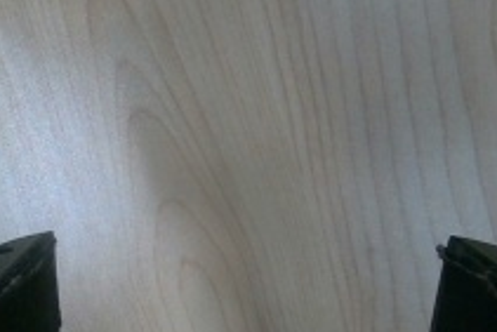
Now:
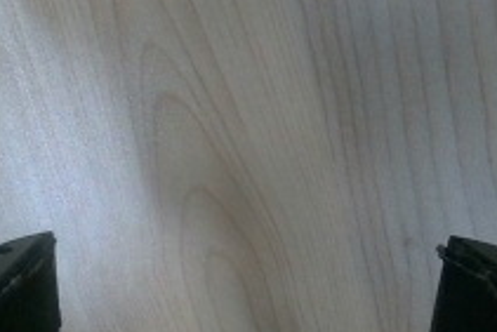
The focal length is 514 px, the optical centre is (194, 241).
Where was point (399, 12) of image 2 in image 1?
[362, 33]
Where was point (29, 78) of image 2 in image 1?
[7, 94]
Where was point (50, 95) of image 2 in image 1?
[27, 110]
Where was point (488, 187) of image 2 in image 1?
[447, 198]
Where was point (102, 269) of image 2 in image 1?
[79, 277]
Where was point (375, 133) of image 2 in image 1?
[340, 147]
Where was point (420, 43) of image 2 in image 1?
[382, 62]
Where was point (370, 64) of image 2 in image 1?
[335, 82]
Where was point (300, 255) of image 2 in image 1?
[269, 263]
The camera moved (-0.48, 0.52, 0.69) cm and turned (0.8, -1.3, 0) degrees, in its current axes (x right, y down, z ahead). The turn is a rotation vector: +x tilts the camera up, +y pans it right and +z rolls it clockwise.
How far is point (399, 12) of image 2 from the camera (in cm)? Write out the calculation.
In image 1: (362, 33)
Lens distortion: small
Without the rotation = (362, 33) rotated by (-0.8, 1.3, 0) degrees = (374, 40)
Parallax in y = 40 - 12 = 28 px
Pixels from centre = 40 - 241 = -201 px
Depth = (focal length × move down - pixels from centre × move ahead) / parallax = (514 × 0.52 - (-201) × 0.69) / 28 = (267.28 - (-138.69)) / 28 = 405.97 / 28 = 14.5 cm
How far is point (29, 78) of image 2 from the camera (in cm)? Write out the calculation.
In image 1: (7, 94)
Lens distortion: small
Without the rotation = (7, 94) rotated by (-0.8, 1.3, 0) degrees = (21, 103)
Parallax in y = 103 - 78 = 25 px
Pixels from centre = 103 - 241 = -138 px
Depth = (focal length × move down - pixels from centre × move ahead) / parallax = (514 × 0.52 - (-138) × 0.69) / 25 = (267.28 - (-95.22)) / 25 = 362.5 / 25 = 14.5 cm
